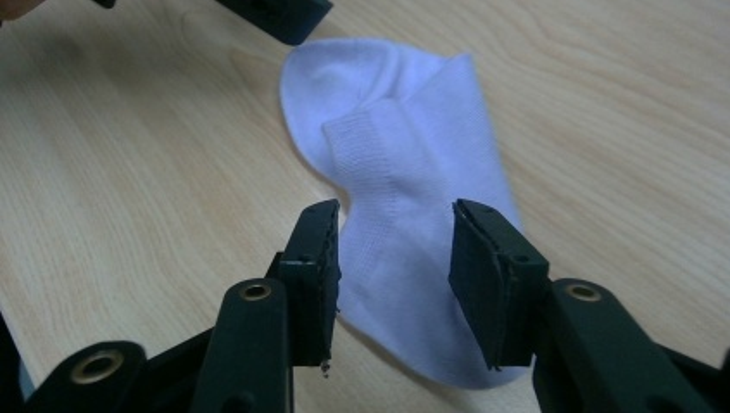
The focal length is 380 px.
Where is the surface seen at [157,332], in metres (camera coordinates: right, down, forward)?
(-0.067, 0.041, 0.122)

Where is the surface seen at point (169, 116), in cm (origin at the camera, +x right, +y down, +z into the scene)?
(-8.6, -4.0, 16.5)

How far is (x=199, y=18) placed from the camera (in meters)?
0.196

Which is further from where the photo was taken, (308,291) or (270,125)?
(270,125)

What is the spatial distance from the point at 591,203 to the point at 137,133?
0.188 meters

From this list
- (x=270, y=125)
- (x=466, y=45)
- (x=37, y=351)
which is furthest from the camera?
(x=466, y=45)

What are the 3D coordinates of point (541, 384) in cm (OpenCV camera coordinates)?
(3.2, 3.3, 6.9)

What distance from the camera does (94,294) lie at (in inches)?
5.04

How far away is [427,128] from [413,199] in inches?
1.15

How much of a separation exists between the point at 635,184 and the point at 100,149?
218 millimetres

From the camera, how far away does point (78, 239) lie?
138 millimetres

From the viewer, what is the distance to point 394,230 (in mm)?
131

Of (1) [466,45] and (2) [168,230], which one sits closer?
(2) [168,230]

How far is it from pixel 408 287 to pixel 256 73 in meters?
0.123

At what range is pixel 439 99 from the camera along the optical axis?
0.142 meters

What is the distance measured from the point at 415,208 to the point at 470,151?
0.029 meters

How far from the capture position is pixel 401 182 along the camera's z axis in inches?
5.00

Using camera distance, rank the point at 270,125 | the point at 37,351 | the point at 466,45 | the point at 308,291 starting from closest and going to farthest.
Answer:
1. the point at 308,291
2. the point at 37,351
3. the point at 270,125
4. the point at 466,45

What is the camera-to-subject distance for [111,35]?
0.191 meters

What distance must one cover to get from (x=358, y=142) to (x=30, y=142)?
0.145m

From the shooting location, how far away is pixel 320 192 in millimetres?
146

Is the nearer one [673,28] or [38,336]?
[38,336]

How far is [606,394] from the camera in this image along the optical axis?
0.047 m
